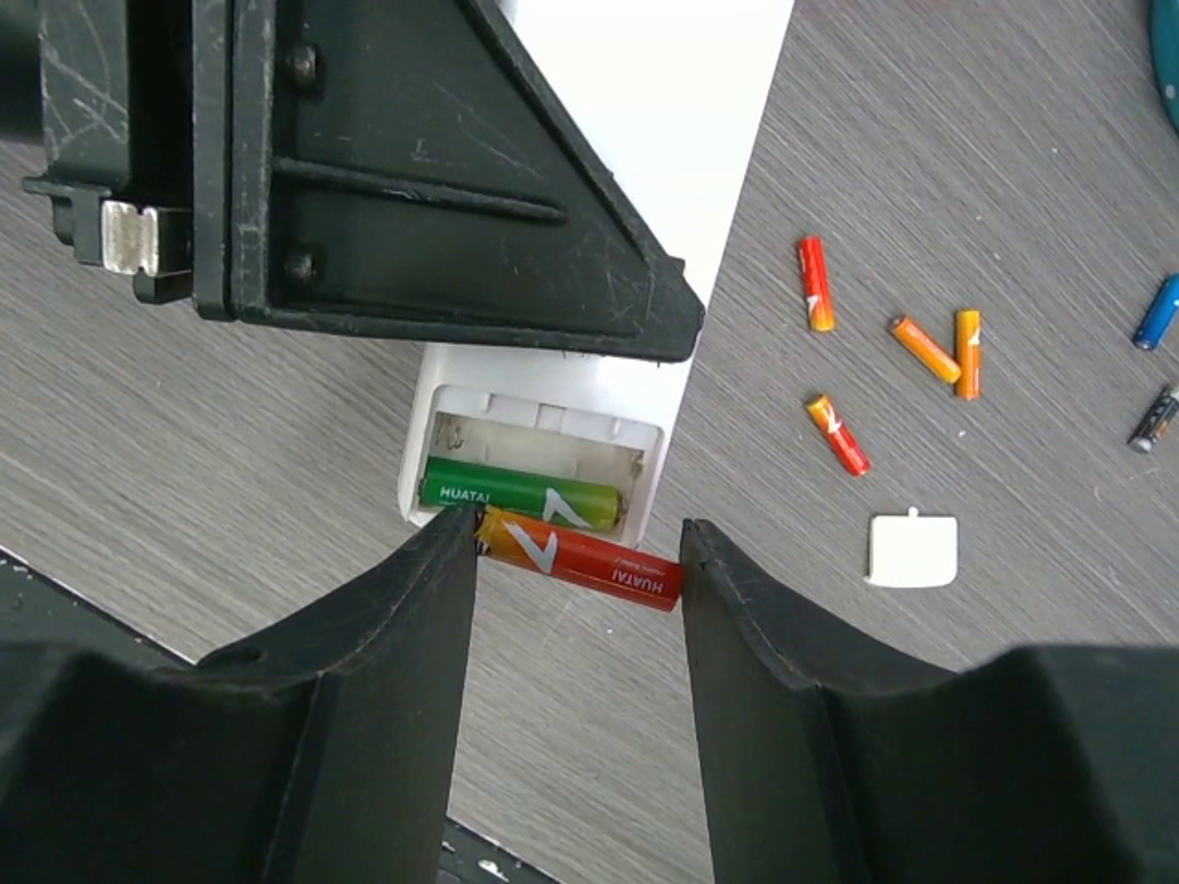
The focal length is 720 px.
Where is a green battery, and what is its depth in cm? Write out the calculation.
Pixel: (562, 501)
Edges: (423, 480), (622, 509)
Size in the image = sqrt((622 - 423)**2 + (509 - 480)**2) = 201 px
True size ~ 4.2 cm
Distance from the camera = focal length * true size / size in the image = 720 * 4.2 / 201 = 15.0 cm
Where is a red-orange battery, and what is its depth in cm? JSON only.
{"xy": [522, 542], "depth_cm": 14.4}
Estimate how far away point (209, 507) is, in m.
0.28
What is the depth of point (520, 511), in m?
0.15
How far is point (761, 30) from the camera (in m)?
0.13
